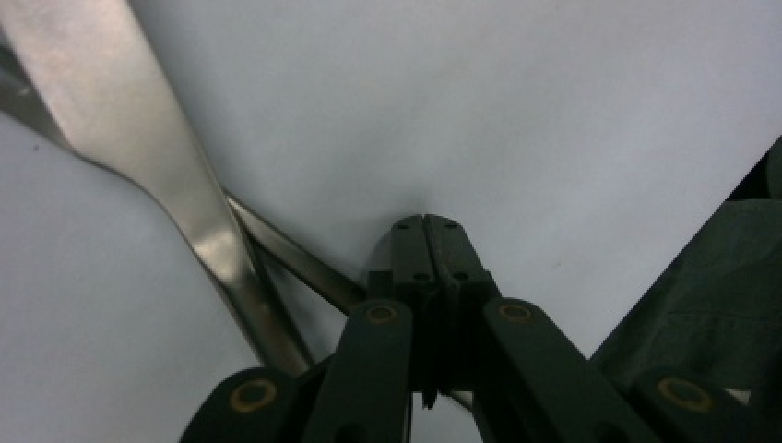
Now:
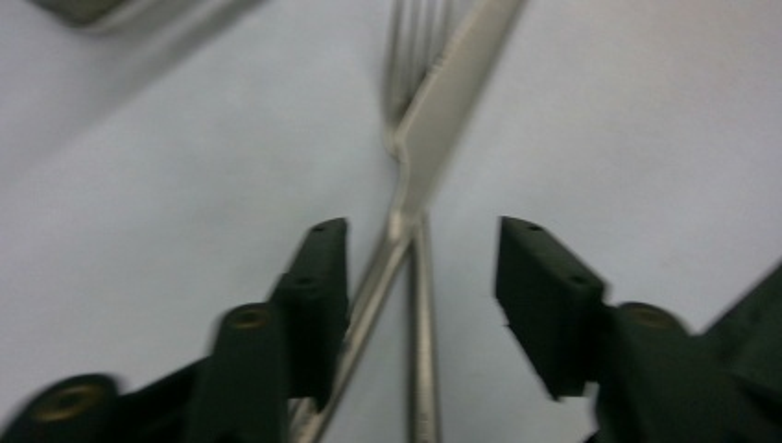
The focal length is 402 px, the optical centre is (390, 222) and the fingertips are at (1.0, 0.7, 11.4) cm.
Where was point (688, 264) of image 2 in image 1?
[587, 257]
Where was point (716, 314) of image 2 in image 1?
[625, 314]
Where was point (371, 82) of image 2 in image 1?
out of view
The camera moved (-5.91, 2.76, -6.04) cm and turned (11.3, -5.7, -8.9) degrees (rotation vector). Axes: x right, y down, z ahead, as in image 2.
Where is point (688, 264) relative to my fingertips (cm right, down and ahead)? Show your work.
Match in image 1: (587, 257)
Lens distortion: small
With the camera's turn undone = (587, 257) rotated by (-11.3, 5.7, 8.9) degrees = (635, 381)
Parallax in y = 381 - 264 = 117 px
Pixels from centre = 381 - 222 = 159 px
Depth = (focal length × move down - pixels from centre × move ahead) / parallax = (402 × 2.76 - 159 × (-6.04)) / 117 = (1109.52 - (-960.36)) / 117 = 2069.88 / 117 = 17.7 cm
Right of the camera ≈ 13.3 cm
Down from the camera ≈ 1.9 cm
From the fingertips = (right, down, depth) - fingertips = (13.3, 1.9, 17.7) - (1.0, 0.7, 11.4) = (12.3, 1.2, 6.3) cm
If I closed now, would that point be between the fingertips? no
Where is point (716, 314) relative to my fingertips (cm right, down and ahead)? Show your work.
Match in image 1: (625, 314)
Lens distortion: small
With the camera's turn undone = (625, 314) rotated by (-11.3, 5.7, 8.9) degrees = (678, 458)
Parallax in y = 458 - 314 = 144 px
Pixels from centre = 458 - 222 = 236 px
Depth = (focal length × move down - pixels from centre × move ahead) / parallax = (402 × 2.76 - 236 × (-6.04)) / 144 = (1109.52 - (-1425.44)) / 144 = 2534.96 / 144 = 17.6 cm
Right of the camera = (x - centre x) × depth / focal length = (716 - 390) × 17.6 / 402 = 14.3 cm
Down from the camera = (y - centre y) × depth / focal length = (314 - 222) × 17.6 / 402 = 4.0 cm
From the fingertips = (right, down, depth) - fingertips = (14.3, 4.0, 17.6) - (1.0, 0.7, 11.4) = (13.3, 3.3, 6.2) cm
If I closed now, would that point be between the fingertips? no
